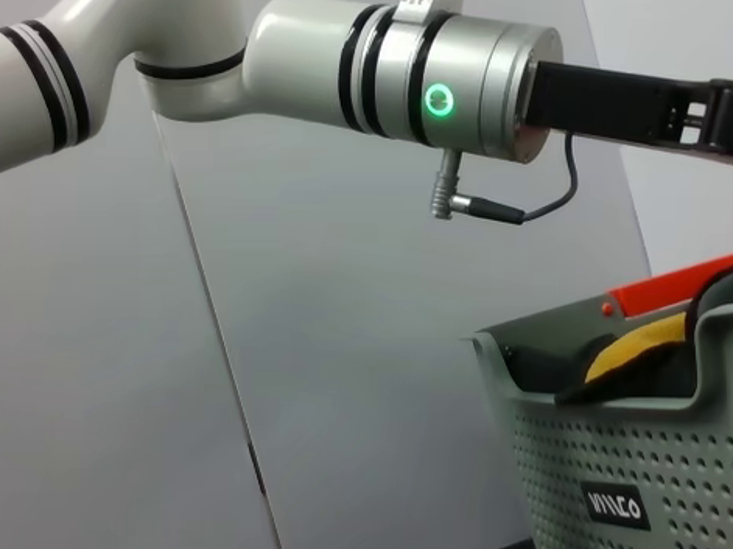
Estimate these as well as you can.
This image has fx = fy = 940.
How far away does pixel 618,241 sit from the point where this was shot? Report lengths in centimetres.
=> Roughly 85.1 cm
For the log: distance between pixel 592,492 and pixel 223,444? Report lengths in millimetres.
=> Roughly 341 mm
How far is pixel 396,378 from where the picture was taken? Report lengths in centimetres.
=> Roughly 77.3 cm
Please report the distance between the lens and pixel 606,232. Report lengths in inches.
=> Roughly 33.4 in
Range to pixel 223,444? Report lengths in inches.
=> Roughly 28.6 in
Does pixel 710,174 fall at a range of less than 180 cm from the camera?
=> Yes
